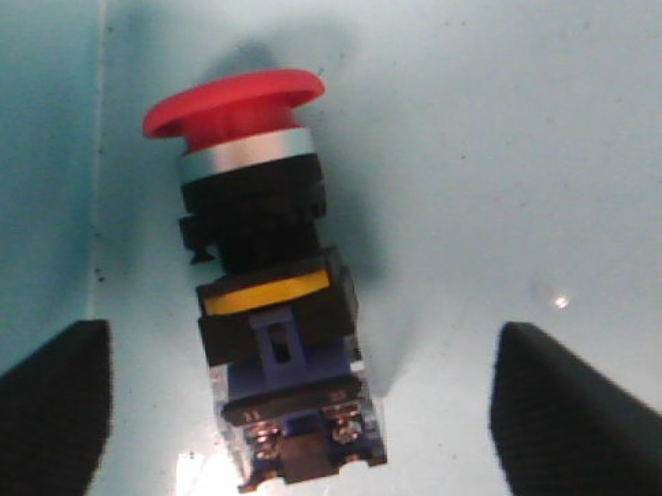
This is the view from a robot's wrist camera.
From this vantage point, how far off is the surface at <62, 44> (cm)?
14.5
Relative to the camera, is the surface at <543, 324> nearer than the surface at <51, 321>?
No.
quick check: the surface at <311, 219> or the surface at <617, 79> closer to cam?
surface at <311, 219>
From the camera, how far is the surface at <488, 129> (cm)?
17.0
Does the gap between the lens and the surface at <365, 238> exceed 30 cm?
No.
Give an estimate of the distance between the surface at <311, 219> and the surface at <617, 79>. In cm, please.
8.7
